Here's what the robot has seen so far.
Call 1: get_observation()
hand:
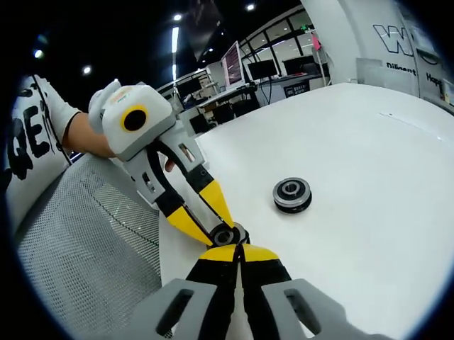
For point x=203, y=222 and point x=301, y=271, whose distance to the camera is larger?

Point x=203, y=222

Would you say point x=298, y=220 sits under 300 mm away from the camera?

Yep

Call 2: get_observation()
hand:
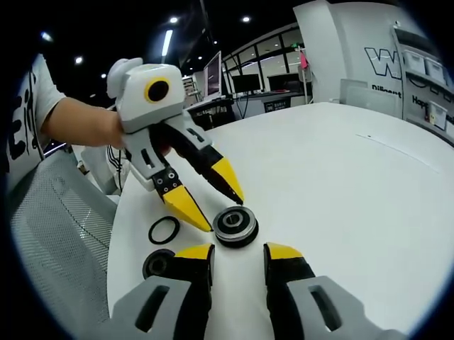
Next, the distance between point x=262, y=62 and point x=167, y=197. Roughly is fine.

Approximately 4500 mm

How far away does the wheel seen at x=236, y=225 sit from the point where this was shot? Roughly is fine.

Approximately 131 mm

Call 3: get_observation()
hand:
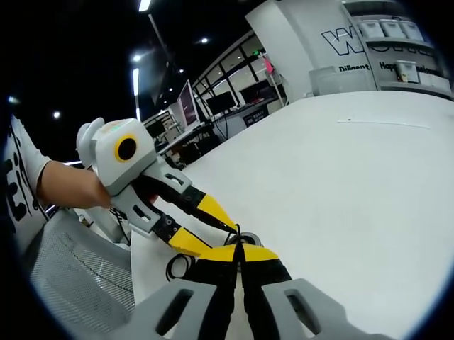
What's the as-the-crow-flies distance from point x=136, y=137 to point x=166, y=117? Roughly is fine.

Approximately 5067 mm

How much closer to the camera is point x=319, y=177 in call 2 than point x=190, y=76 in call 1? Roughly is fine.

3902 mm

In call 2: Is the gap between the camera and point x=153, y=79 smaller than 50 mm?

Nope

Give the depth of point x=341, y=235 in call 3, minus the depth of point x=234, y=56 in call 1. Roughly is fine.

-493 mm

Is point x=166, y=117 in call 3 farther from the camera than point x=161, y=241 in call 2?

Yep

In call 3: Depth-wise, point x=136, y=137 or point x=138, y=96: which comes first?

Point x=136, y=137

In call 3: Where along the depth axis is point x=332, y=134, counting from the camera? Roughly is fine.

Approximately 273 mm

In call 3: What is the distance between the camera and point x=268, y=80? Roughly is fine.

Approximately 2163 mm

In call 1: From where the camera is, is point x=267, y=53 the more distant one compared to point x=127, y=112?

Yep

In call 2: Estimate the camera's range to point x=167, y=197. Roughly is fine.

Approximately 116 mm

